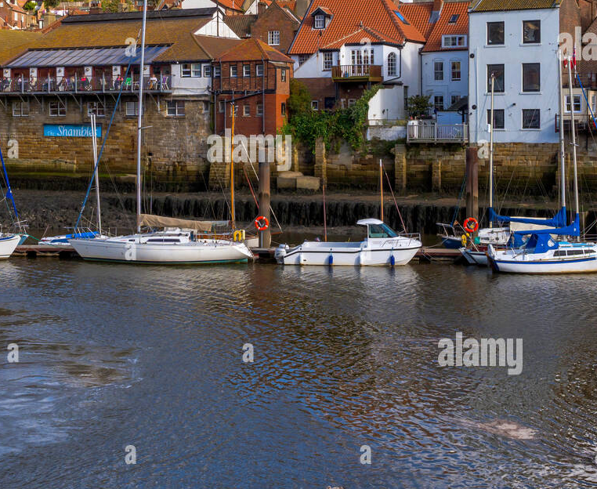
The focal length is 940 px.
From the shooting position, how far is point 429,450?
18.7 metres

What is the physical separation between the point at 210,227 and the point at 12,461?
24.3 m

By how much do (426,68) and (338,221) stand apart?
51.6 ft

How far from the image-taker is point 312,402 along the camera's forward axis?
21441mm

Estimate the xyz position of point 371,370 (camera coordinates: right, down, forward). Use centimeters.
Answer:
(182, 314, 2402)

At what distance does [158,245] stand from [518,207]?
708 inches

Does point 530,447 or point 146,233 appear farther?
point 146,233

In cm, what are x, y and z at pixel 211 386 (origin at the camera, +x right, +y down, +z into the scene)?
(-207, 334, 2242)

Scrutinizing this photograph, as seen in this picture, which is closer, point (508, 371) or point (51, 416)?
point (51, 416)

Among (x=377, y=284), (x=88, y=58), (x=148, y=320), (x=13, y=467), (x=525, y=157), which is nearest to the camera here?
(x=13, y=467)

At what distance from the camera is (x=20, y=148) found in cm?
6325

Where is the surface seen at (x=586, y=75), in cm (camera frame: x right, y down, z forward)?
(1655, -974, 5479)

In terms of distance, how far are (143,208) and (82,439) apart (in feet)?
107

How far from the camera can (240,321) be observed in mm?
28894

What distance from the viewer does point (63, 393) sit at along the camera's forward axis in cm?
2161

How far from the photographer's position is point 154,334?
27294 millimetres

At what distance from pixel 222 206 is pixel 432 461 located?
3371cm

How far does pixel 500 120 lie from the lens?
52048 mm

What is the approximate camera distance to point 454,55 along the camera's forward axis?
57.5 meters

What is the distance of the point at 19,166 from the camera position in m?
62.3

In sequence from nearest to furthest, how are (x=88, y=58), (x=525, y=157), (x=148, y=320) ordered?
1. (x=148, y=320)
2. (x=525, y=157)
3. (x=88, y=58)

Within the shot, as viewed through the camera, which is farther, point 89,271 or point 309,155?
point 309,155

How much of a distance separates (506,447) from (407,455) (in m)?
2.03
